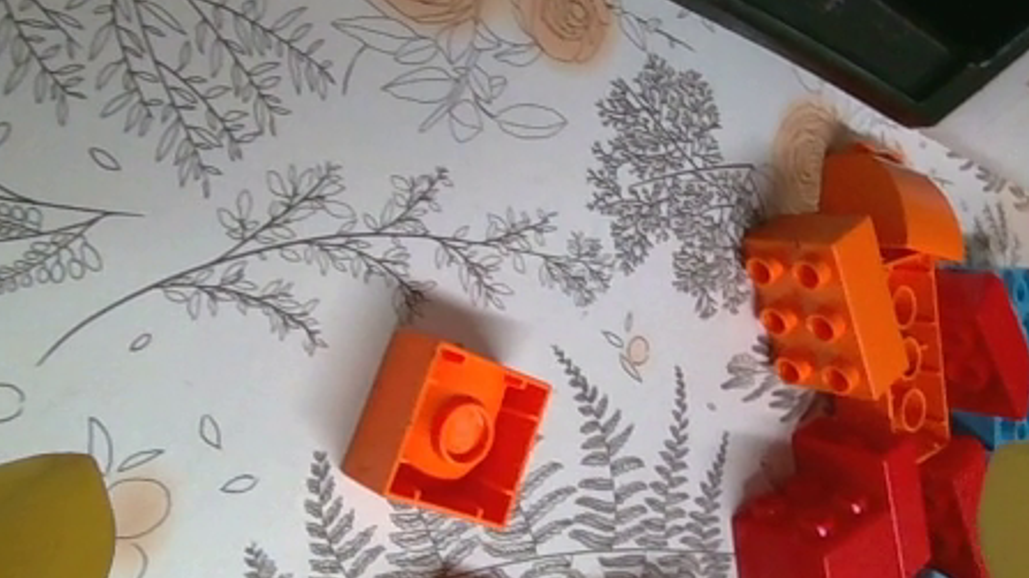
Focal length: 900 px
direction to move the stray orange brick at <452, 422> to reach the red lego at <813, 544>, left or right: right
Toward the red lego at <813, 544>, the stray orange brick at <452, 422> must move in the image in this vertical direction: down.
